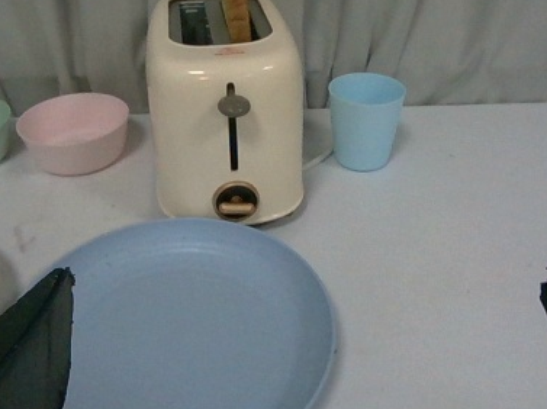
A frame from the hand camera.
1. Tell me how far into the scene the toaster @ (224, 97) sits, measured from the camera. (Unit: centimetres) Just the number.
43.6
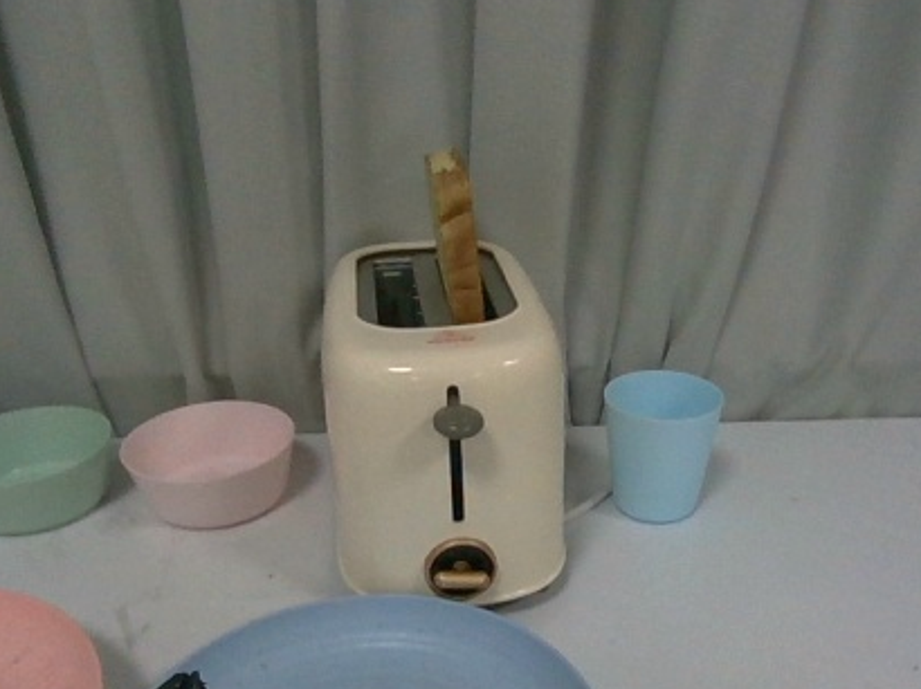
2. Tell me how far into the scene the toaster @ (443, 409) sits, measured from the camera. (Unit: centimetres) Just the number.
43.2
